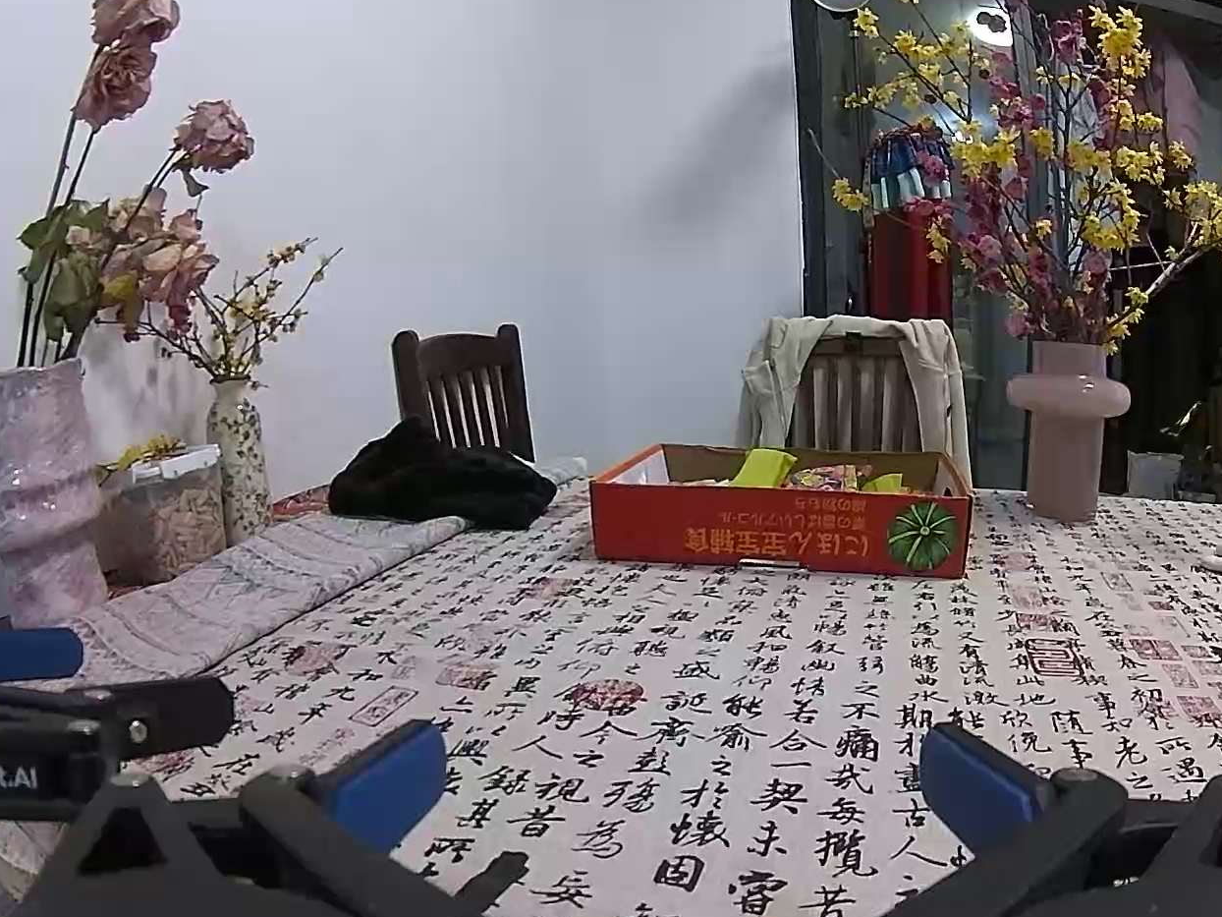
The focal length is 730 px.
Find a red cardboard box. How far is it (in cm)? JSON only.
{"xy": [641, 518], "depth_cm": 63.0}
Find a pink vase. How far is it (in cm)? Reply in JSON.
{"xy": [1067, 394], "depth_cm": 70.5}
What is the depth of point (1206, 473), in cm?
326.7
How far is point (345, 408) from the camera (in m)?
1.060
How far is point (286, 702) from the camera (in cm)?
39.6
